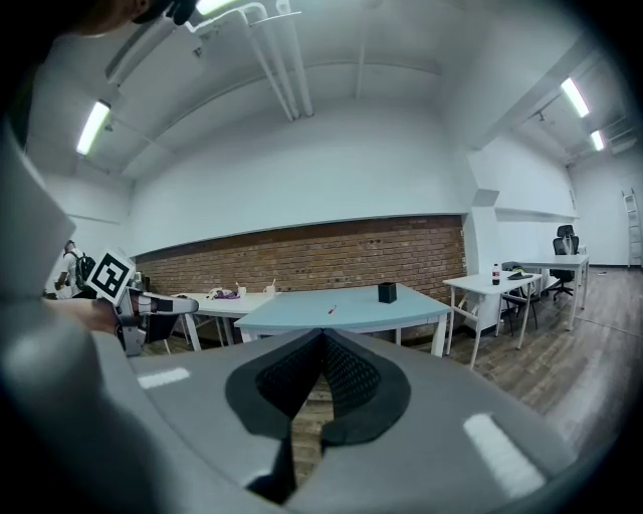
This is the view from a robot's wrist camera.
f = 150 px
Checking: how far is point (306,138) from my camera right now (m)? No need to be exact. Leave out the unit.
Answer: 1.4
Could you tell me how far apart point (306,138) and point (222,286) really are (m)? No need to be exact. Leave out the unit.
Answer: 1.9
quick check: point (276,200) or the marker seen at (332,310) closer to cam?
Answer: marker seen at (332,310)
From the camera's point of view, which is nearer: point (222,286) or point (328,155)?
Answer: point (328,155)
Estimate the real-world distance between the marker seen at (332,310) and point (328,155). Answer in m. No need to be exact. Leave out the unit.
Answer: 1.4
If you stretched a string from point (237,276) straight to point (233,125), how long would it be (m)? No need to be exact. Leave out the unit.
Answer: 2.0
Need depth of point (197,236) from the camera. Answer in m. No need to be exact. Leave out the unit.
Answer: 1.5
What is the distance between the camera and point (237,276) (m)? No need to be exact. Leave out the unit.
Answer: 1.6
